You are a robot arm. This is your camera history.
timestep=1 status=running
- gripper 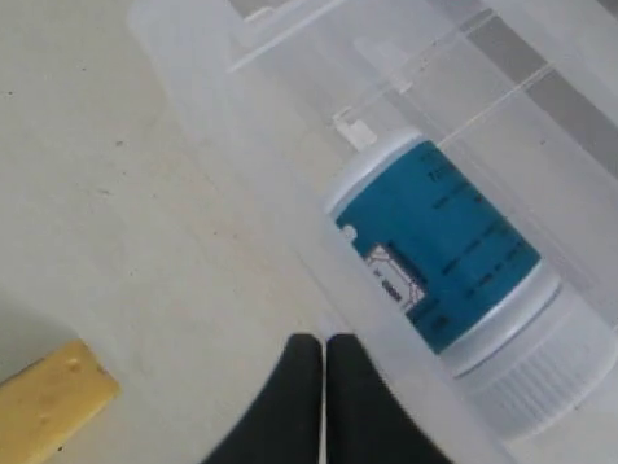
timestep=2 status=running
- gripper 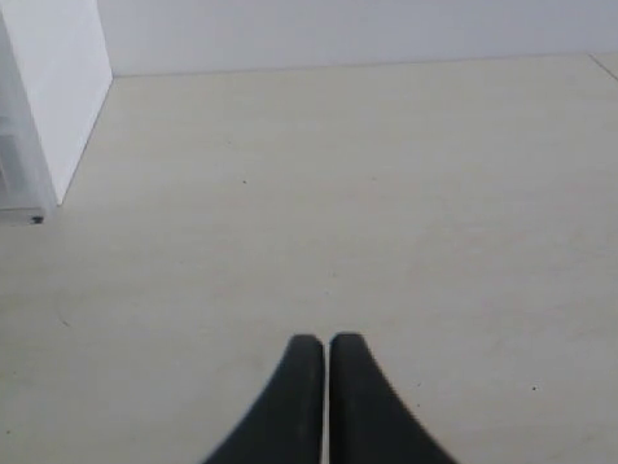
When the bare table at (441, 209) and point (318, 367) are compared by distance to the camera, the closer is point (318, 367).
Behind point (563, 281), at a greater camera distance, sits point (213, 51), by 25.5 centimeters.
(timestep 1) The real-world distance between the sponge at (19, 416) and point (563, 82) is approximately 33.9 centimeters.
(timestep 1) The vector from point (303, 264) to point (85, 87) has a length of 15.8 centimeters.
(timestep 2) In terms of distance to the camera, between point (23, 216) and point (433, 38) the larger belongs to point (433, 38).
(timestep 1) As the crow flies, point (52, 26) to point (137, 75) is 5.7 centimeters.
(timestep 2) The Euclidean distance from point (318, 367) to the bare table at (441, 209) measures 37.6 centimeters.
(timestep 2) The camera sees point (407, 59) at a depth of 67.3 centimeters.
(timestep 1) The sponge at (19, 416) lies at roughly 27.7 centimeters from the camera.
